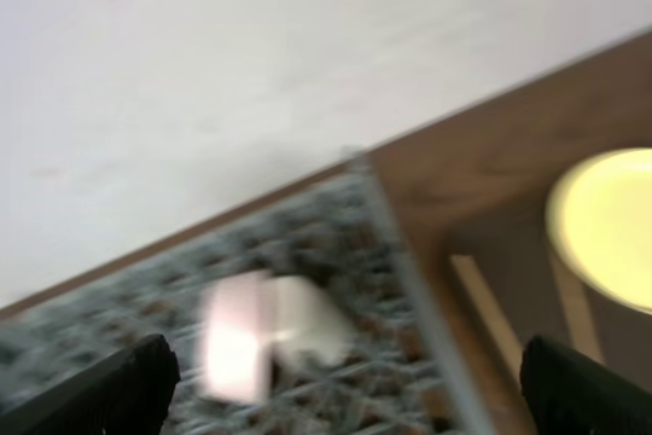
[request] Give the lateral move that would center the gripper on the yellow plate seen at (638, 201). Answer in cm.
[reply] right by 30.1
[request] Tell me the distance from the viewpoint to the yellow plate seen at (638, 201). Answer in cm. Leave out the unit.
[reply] 39.5
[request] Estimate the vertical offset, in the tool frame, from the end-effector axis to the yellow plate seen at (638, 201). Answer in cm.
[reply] down by 8.6
